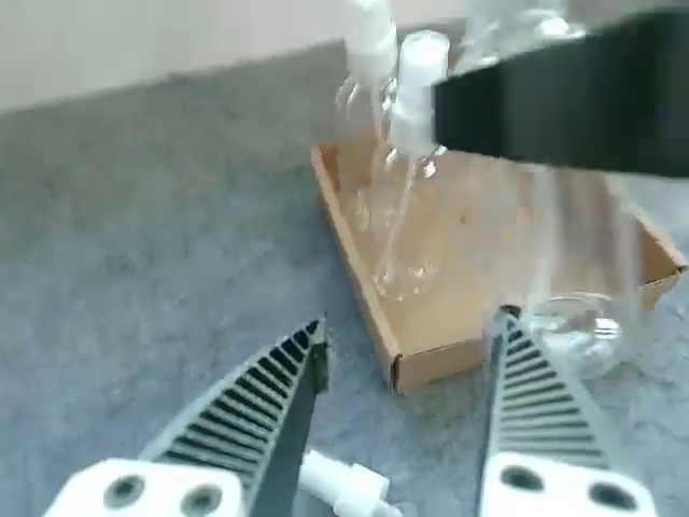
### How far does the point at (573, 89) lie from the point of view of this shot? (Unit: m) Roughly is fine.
0.08 m

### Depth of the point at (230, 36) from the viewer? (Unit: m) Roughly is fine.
0.42 m

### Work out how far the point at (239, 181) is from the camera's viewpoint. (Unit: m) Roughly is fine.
0.35 m

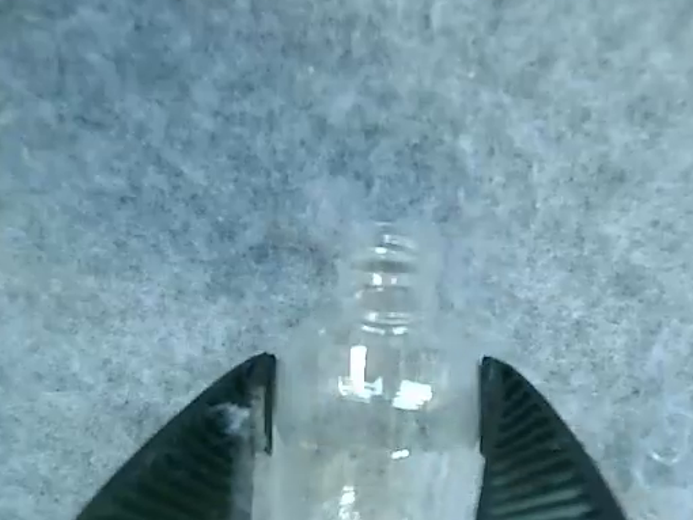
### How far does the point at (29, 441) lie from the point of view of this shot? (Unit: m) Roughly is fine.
0.15 m

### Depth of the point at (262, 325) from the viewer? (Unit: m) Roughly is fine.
0.14 m

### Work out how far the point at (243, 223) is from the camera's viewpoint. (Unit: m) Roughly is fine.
0.13 m

